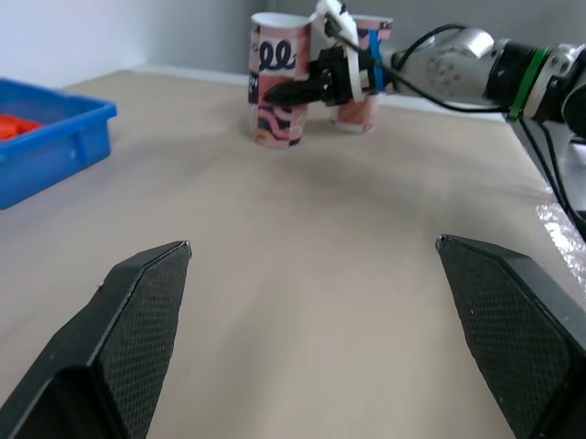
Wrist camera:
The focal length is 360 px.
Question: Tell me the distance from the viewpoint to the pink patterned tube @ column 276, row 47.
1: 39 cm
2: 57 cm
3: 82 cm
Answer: 1

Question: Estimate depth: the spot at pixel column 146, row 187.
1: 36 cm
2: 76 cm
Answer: 1

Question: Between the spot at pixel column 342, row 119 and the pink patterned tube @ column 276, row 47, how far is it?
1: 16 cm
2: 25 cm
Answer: 1

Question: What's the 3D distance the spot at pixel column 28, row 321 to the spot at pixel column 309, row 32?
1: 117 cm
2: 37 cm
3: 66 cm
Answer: 2

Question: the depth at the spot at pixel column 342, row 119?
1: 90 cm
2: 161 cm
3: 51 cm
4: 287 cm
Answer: 3

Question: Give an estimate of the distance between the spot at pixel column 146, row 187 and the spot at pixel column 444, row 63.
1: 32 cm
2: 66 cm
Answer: 1

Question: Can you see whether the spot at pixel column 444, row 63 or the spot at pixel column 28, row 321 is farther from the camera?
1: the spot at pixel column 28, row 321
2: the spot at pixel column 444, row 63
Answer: 2

